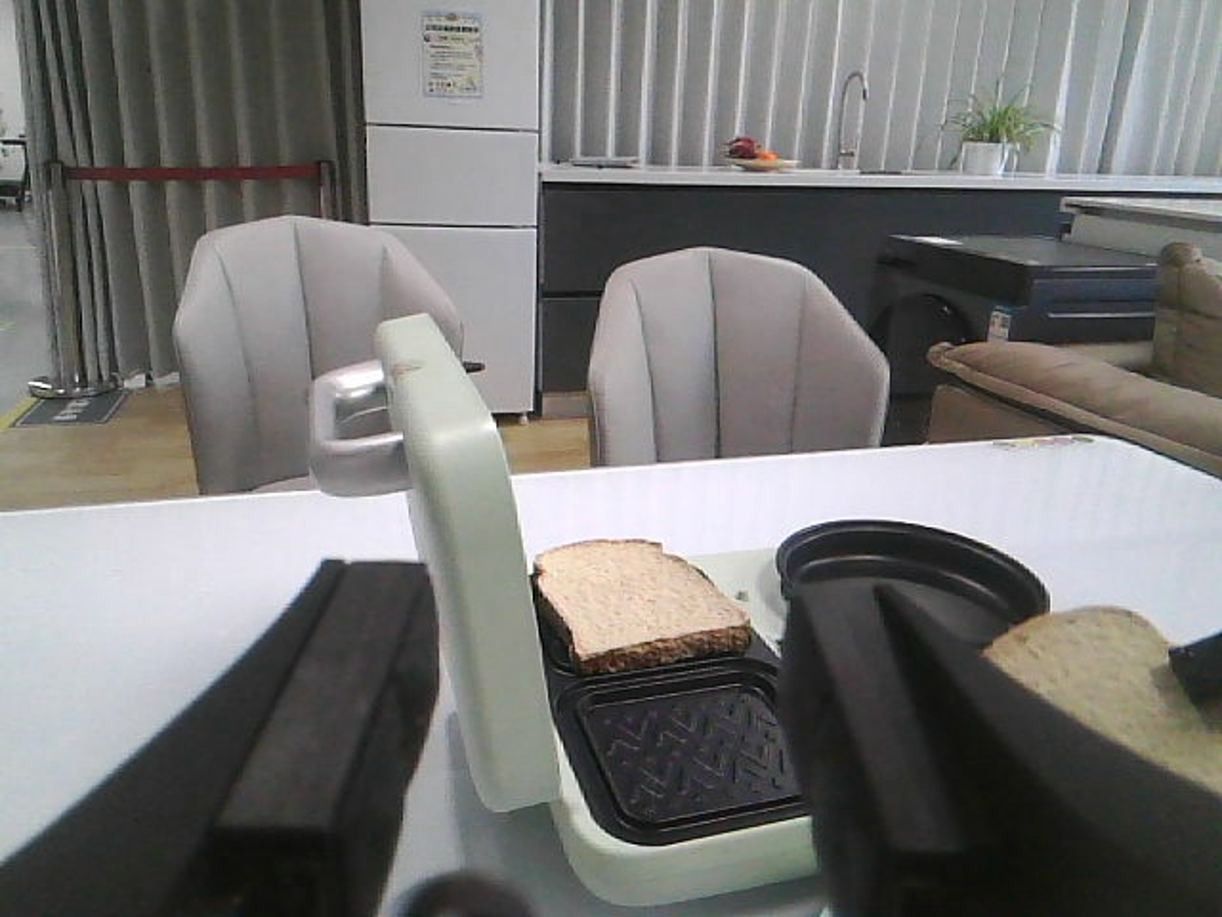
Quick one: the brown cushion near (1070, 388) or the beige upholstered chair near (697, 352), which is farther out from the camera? The brown cushion.
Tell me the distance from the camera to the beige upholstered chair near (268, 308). 163.6 cm.
